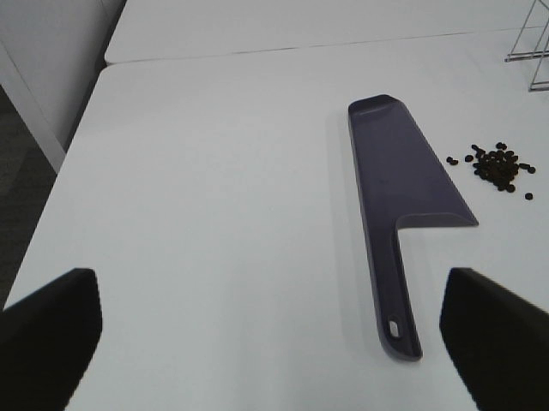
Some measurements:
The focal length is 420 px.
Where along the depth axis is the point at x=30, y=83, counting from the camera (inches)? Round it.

approx. 22 inches

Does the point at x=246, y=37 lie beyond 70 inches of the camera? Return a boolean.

false

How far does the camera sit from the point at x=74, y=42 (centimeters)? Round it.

approx. 70 centimeters

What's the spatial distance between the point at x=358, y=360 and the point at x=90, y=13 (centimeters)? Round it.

approx. 74 centimeters

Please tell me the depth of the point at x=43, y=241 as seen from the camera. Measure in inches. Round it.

approx. 18 inches

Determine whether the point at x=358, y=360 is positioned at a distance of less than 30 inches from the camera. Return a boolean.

true

